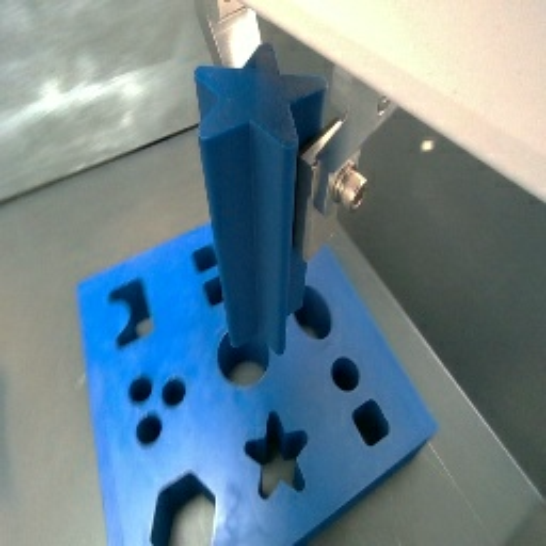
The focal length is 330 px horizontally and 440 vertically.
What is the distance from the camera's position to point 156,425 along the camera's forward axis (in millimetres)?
259

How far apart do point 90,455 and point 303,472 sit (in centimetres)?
18.5

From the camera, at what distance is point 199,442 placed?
0.784 feet

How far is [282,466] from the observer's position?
27.5 cm

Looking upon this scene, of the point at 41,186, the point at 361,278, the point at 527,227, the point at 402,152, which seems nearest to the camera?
the point at 527,227

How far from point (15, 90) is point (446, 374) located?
57.4 centimetres

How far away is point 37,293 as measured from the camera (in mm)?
365

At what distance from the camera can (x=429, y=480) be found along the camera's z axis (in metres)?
0.272

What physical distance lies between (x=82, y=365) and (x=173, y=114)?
12.13 inches

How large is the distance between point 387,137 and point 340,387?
0.636ft

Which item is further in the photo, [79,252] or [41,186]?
[41,186]

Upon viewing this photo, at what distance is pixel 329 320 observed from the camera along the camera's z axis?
29.7cm

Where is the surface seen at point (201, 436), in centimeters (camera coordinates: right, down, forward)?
(-4.7, 8.9, 24.1)

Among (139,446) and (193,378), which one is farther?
(193,378)

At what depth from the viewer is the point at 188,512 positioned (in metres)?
0.259

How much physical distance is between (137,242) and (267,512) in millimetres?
283

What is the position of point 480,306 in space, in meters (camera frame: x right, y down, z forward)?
(0.185, 0.021, 0.285)

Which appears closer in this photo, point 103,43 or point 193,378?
point 193,378

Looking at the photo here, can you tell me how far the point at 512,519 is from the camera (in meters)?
0.259

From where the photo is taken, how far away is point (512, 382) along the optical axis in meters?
0.272

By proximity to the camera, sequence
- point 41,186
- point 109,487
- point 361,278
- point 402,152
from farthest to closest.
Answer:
point 41,186 > point 361,278 > point 402,152 > point 109,487

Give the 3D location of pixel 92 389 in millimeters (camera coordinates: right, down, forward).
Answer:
(-136, 68, 258)

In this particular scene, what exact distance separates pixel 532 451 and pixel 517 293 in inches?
3.88
